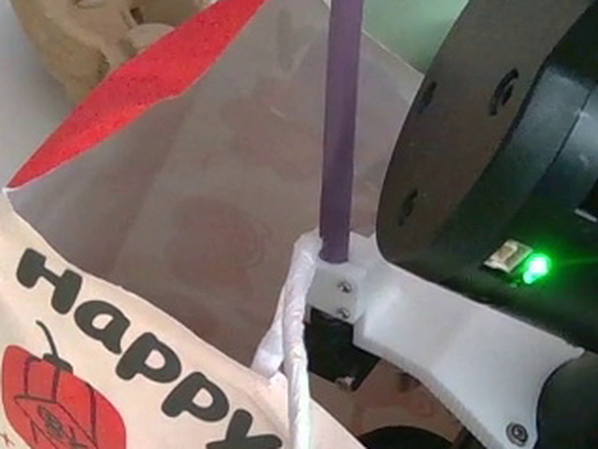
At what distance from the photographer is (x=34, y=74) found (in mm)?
486

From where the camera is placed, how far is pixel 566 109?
0.302 ft

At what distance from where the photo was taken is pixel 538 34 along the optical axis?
0.096 meters

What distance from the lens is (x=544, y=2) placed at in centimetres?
9.8

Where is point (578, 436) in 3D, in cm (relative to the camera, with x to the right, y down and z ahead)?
(6.5, 4.9, 16.7)

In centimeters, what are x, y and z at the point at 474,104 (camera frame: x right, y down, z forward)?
(2.5, -1.7, 10.9)

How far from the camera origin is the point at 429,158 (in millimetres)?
120

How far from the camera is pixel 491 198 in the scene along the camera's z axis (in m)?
0.097

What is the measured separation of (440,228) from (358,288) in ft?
0.297

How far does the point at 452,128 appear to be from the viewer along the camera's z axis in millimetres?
114

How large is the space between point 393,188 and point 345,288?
0.065 metres

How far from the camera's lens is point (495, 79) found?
0.343ft

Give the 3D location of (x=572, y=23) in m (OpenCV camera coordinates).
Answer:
(0.031, -0.023, 0.087)

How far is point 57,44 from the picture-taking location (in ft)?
1.383
